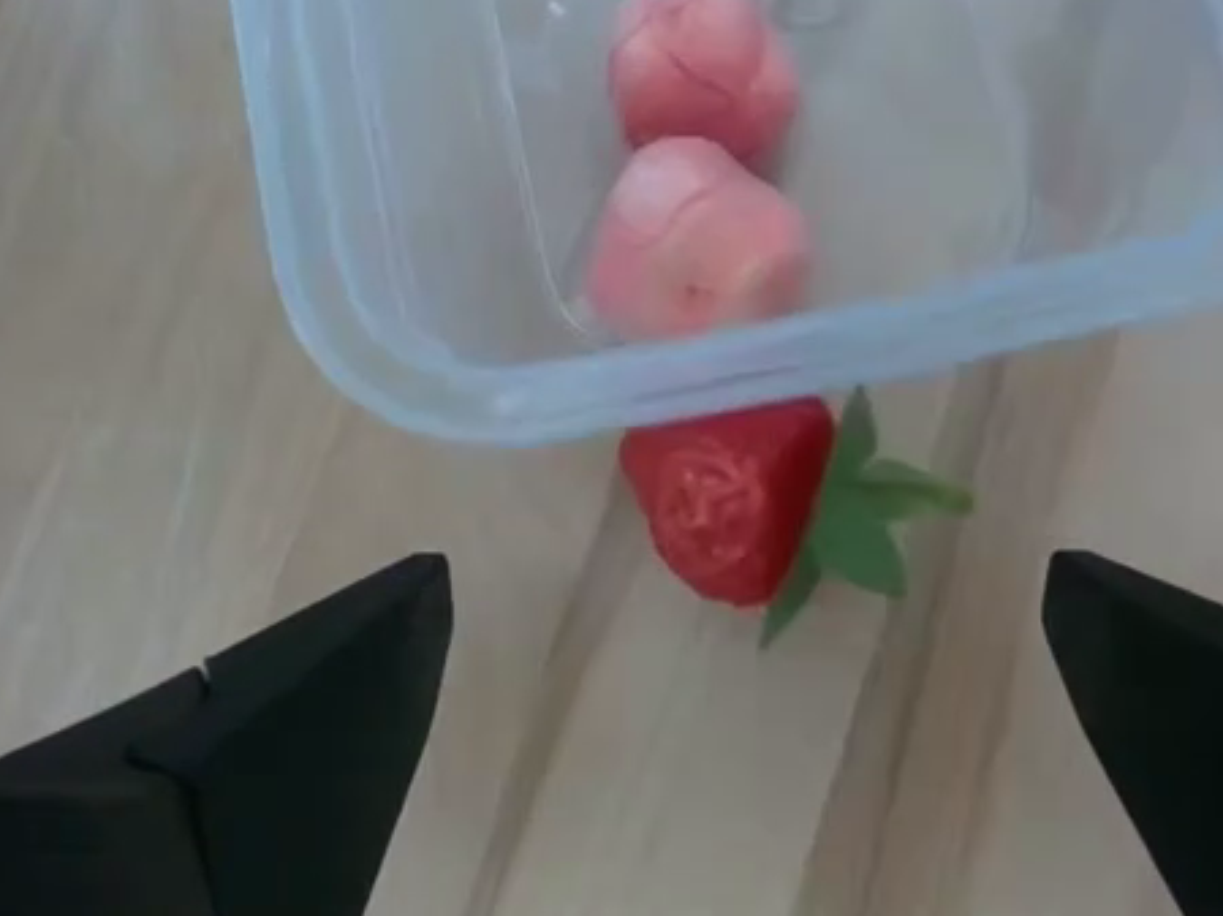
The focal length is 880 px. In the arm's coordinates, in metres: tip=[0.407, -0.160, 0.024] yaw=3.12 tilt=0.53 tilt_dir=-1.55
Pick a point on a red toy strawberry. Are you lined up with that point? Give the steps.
Red toy strawberry: at (773, 501)
Where the gripper would land: (754, 600)
Offset right in the image ≈ 0.003 m
Offset up in the image ≈ 0.012 m
Image right, in the arm's axes = (cos(yaw), sin(yaw)) = (cos(3.12), sin(3.12)) = (-1.000, 0.022)
Image up, in the arm's axes = (-sin(yaw), cos(yaw)) = (-0.022, -1.000)
Move = offset right × image right + offset up × image up = 0.003 × (-1.000, 0.022) + 0.012 × (-0.022, -1.000) = (-0.003, -0.012) m
Goal = tip + move = (0.407, -0.160) + (-0.003, -0.012) = (0.404, -0.172) m
Distance to move = √((-0.003)² + (-0.012)²) = 0.012 m
Lined up (within 0.02 m)? 0.012 < 0.02, so yes
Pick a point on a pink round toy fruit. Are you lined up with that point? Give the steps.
Pink round toy fruit: at (702, 69)
Where the gripper would land: (754, 600)
Offset right in the image ≈ -0.006 m
Offset up in the image ≈ 0.072 m
Image right, in the arm's axes = (cos(yaw), sin(yaw)) = (cos(3.12), sin(3.12)) = (-1.000, 0.022)
Image up, in the arm's axes = (-sin(yaw), cos(yaw)) = (-0.022, -1.000)
Move = offset right × image right + offset up × image up = -0.006 × (-1.000, 0.022) + 0.072 × (-0.022, -1.000) = (0.004, -0.072) m
Goal = tip + move = (0.407, -0.160) + (0.004, -0.072) = (0.411, -0.232) m
Distance to move = √(0.004² + (-0.072)²) = 0.072 m
Lined up (within 0.02 m)? 0.072 ≥ 0.02, so no
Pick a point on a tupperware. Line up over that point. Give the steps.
Tupperware: at (1112, 123)
Where the gripper would land: (754, 600)
Offset right in the image ≈ 0.062 m
Offset up in the image ≈ 0.077 m
Image right, in the arm's axes = (cos(yaw), sin(yaw)) = (cos(3.12), sin(3.12)) = (-1.000, 0.022)
Image up, in the arm's axes = (-sin(yaw), cos(yaw)) = (-0.022, -1.000)
Move = offset right × image right + offset up × image up = 0.062 × (-1.000, 0.022) + 0.077 × (-0.022, -1.000) = (-0.064, -0.076) m
Goal = tip + move = (0.407, -0.160) + (-0.064, -0.076) = (0.343, -0.236) m
Distance to move = √((-0.064)² + (-0.076)²) = 0.099 m
Already lined up (within 0.02 m)? 0.099 ≥ 0.02, so no
